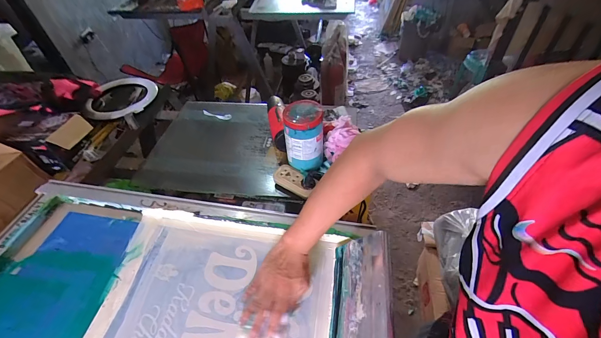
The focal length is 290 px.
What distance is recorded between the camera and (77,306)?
0.516 metres

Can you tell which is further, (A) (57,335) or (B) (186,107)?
(B) (186,107)

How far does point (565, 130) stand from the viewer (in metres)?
0.196

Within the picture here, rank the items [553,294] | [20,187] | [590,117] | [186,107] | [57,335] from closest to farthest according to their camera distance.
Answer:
1. [590,117]
2. [553,294]
3. [57,335]
4. [20,187]
5. [186,107]

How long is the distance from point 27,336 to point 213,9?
182.9cm

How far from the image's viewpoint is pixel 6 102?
2.333 ft

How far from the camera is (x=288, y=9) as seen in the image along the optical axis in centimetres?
202.7

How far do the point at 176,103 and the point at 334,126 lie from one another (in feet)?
2.170

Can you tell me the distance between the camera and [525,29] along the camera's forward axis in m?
2.064

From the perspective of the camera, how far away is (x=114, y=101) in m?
1.081

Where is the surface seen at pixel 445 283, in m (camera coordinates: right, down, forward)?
(0.526, 0.414, 1.055)

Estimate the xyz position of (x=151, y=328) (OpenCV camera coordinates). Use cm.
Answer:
(-25.3, 27.3, 49.6)

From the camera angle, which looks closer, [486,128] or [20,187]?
[486,128]

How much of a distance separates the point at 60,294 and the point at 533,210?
716 millimetres

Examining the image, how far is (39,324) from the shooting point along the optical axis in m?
0.497

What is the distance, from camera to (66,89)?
84.0 centimetres

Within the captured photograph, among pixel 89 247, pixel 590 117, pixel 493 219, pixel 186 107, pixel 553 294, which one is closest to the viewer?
pixel 590 117

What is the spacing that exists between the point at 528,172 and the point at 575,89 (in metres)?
0.062

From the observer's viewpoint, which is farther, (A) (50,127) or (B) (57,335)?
(A) (50,127)

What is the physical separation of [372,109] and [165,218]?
224.9cm

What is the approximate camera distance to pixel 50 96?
0.806 m

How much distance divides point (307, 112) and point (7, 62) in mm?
1190

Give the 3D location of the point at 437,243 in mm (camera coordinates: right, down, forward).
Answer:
(555, 300, 1177)
